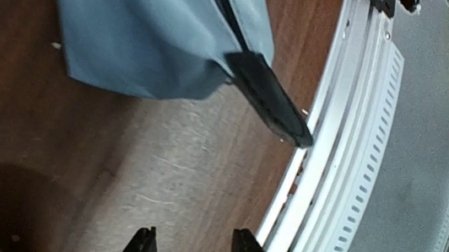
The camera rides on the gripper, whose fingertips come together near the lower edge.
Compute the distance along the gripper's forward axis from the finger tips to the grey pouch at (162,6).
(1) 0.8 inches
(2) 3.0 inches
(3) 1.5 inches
1
